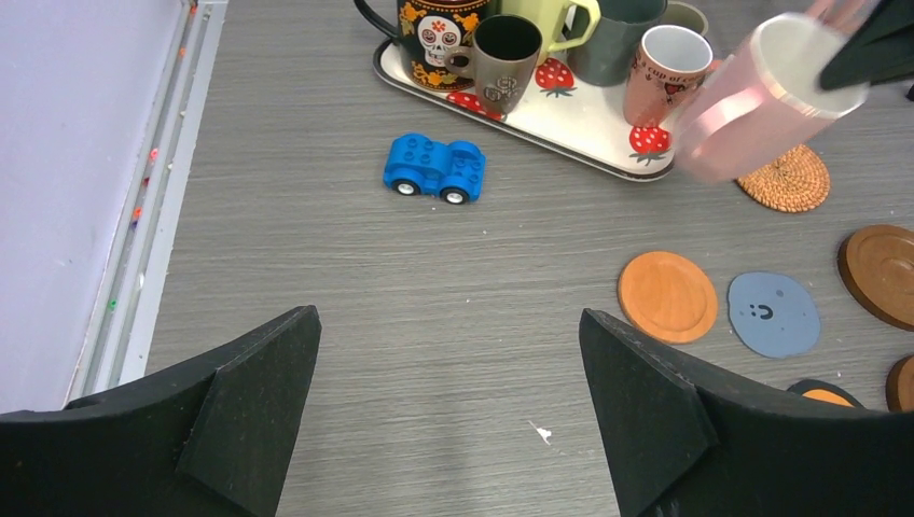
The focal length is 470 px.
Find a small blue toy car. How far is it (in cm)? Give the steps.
Position in the image: (429, 167)
Opposite edges: (386, 160), (483, 176)
Apparent span = √((483 − 386)² + (176 − 160)²) = 98 px
True span ≈ 9.4 cm
Distance = focal length × true span ÷ apparent span = 470 × 9.4 ÷ 98 = 45.1 cm
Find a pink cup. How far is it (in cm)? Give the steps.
Position in the image: (760, 108)
Opposite edges: (732, 55), (791, 147)
Apparent span = √((791 − 732)² + (147 − 55)²) = 109 px
True span ≈ 7.7 cm
Distance = focal length × true span ÷ apparent span = 470 × 7.7 ÷ 109 = 33.2 cm
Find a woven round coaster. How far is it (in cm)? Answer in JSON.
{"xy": [788, 185], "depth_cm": 48.7}
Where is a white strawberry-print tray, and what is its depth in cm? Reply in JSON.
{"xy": [566, 115], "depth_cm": 51.9}
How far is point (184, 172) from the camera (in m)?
0.470
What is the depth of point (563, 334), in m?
0.407
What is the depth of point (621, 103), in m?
0.532
